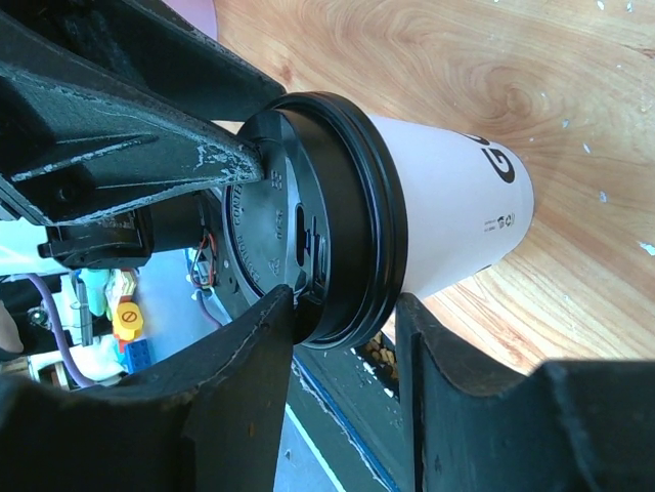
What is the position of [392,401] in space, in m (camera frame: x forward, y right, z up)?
(0.298, 0.045, -0.106)

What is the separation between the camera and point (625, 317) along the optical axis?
17.0cm

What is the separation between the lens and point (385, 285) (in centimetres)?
12.4

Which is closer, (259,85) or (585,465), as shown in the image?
(585,465)

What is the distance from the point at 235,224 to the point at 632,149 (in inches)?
6.15

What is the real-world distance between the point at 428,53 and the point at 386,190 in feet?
0.479

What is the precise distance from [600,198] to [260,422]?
157 millimetres

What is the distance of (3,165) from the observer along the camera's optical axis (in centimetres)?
14.8

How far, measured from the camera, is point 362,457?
1.075 ft

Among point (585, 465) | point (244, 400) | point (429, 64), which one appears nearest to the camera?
point (585, 465)

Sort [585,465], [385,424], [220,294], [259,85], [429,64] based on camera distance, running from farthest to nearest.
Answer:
[220,294]
[385,424]
[429,64]
[259,85]
[585,465]

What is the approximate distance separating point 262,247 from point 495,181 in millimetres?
94

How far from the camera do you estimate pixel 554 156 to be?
18.4cm

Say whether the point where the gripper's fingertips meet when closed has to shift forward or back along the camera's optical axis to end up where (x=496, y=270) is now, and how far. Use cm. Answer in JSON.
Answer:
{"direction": "forward", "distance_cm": 6.7}

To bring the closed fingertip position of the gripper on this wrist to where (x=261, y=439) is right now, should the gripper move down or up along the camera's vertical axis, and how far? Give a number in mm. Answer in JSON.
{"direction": "down", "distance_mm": 27}

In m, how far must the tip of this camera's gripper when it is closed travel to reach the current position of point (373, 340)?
0.185

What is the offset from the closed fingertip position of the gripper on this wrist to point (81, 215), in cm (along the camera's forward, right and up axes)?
(1.9, -9.6, 2.8)

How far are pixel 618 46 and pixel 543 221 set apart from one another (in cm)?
7.5

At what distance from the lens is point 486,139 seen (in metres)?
0.210

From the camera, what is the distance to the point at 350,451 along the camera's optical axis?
1.118 ft

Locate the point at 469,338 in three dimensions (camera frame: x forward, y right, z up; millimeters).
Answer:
(237, 78, -51)

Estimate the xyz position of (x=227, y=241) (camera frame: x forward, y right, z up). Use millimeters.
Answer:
(179, -39, 2)

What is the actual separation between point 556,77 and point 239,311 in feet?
1.216

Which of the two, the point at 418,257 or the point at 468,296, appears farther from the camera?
the point at 468,296

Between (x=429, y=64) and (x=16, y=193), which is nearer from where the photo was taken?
(x=16, y=193)

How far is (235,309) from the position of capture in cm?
47.5

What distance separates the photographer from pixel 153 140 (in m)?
0.148
